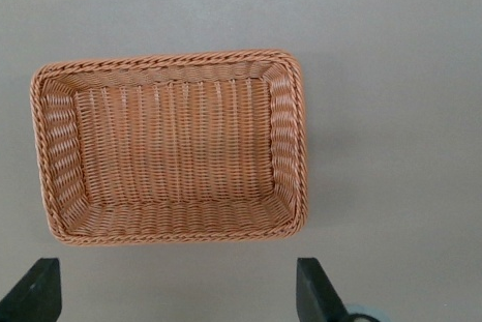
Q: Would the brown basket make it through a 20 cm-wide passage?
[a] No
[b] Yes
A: a
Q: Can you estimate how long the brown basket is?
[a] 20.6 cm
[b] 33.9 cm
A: b
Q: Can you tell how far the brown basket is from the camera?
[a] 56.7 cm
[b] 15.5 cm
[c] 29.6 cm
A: a
